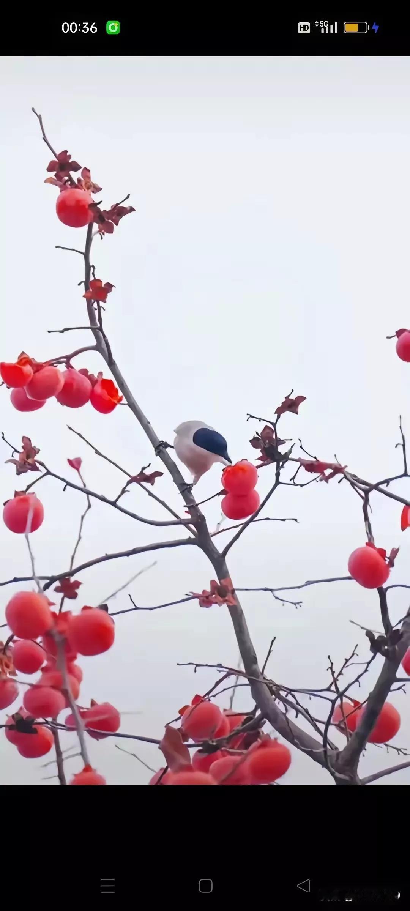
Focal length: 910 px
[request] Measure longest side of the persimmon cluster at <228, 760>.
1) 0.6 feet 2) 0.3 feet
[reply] 1
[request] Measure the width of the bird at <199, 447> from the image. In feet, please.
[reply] 0.3 feet
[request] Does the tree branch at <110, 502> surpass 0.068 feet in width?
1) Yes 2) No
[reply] 2
